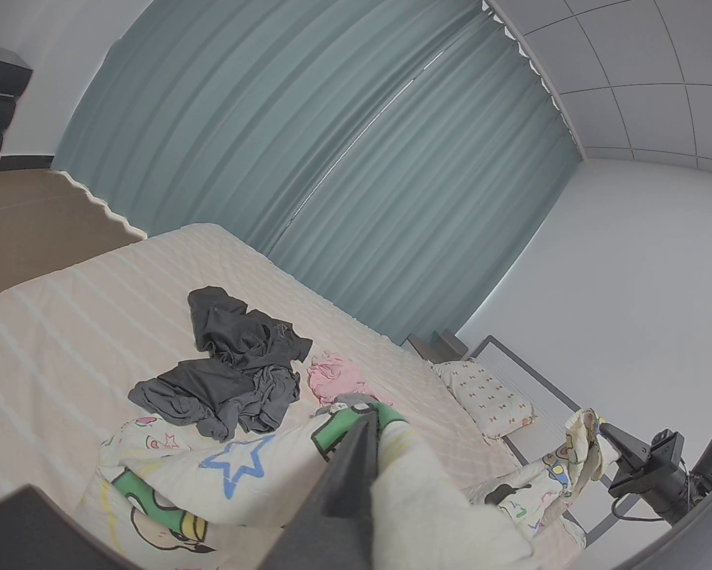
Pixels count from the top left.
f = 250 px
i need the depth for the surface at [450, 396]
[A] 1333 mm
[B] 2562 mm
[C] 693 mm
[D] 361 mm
A
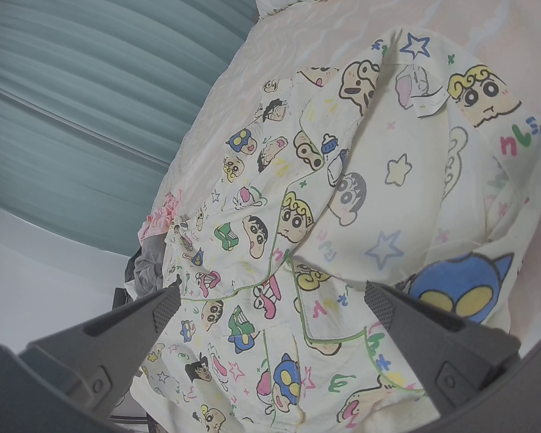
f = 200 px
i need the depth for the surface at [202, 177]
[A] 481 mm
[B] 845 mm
A
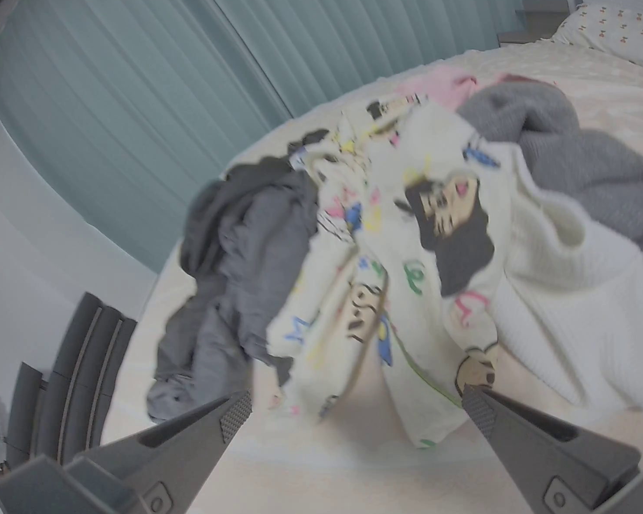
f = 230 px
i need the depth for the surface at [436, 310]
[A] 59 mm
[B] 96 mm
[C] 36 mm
B
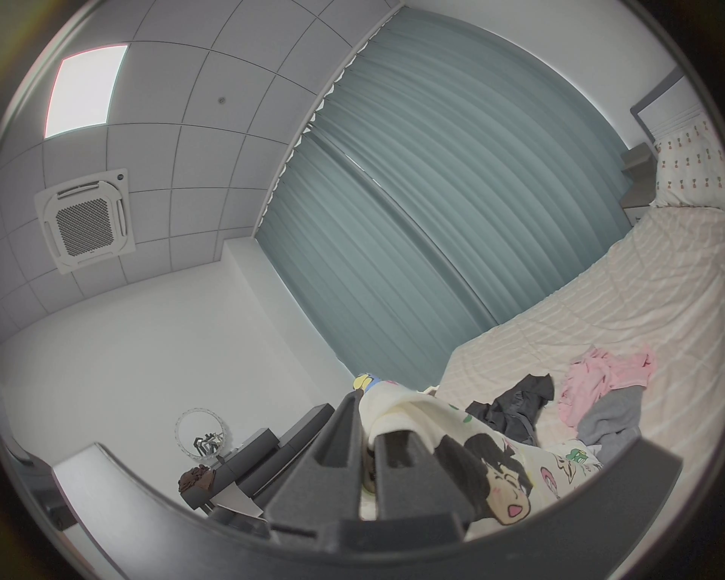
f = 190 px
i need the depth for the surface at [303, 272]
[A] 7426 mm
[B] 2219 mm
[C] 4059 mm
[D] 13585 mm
B
